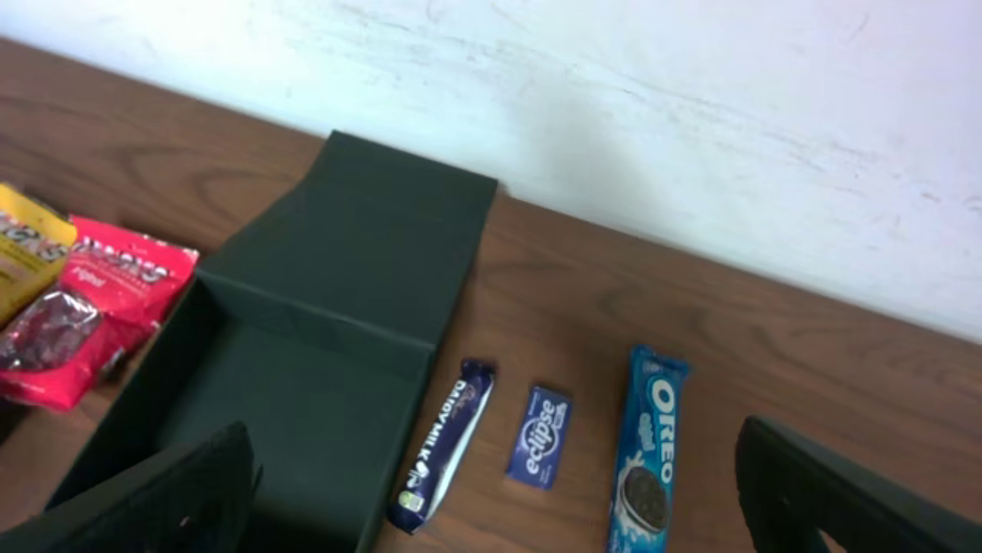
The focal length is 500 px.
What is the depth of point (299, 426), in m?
0.418
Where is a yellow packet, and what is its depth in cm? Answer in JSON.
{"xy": [36, 231], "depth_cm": 44.9}
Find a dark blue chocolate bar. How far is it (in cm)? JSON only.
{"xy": [451, 430], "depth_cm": 41.4}
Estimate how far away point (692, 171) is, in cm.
50.9
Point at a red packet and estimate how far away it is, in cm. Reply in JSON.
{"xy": [97, 314], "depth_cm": 40.5}
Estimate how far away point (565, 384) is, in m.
0.470
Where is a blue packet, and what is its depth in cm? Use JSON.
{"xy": [642, 493], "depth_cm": 39.4}
